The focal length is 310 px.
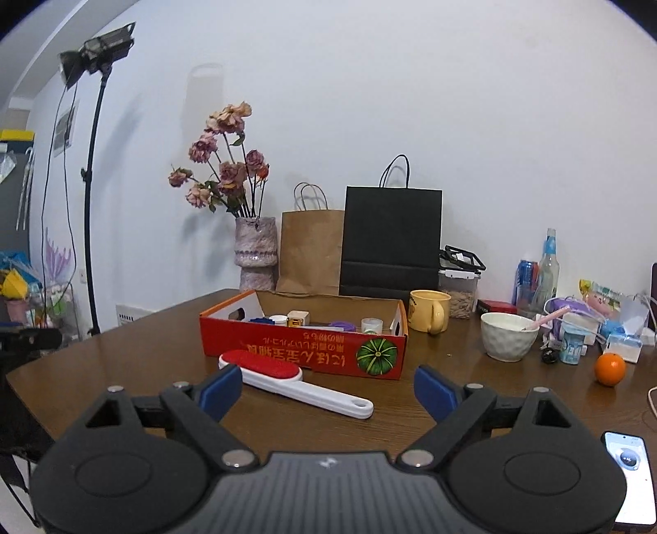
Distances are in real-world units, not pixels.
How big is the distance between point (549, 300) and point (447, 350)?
32.7 cm

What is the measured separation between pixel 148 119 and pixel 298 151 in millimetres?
814

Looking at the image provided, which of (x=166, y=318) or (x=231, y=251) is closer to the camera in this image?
(x=166, y=318)

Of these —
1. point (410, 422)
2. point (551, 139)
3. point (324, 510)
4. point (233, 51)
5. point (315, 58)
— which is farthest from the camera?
point (233, 51)

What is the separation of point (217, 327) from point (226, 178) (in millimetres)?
470

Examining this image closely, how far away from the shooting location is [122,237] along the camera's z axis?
119.6 centimetres

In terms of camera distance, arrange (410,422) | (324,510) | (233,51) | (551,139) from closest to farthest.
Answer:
1. (324,510)
2. (410,422)
3. (551,139)
4. (233,51)

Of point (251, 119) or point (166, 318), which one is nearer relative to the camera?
point (166, 318)

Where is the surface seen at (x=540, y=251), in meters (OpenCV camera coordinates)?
(0.617, -0.130, 0.739)

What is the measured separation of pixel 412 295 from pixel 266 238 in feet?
1.500

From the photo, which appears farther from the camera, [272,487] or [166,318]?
[166,318]

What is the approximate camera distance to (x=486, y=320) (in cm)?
54.2

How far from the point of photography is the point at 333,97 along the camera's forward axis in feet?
2.685

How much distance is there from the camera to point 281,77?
847mm

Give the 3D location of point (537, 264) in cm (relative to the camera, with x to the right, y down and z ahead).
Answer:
(59.2, -9.0, 72.5)

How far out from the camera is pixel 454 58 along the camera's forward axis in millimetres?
680

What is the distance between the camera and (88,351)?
44.5 cm

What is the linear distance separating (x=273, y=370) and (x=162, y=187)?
1.068 meters

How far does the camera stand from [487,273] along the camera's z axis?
0.806m

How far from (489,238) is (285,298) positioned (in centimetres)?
59.1

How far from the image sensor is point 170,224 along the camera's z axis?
1.091m

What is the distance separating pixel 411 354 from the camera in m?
0.530

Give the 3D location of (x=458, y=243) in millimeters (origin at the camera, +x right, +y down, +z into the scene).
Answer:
(367, -149, 814)
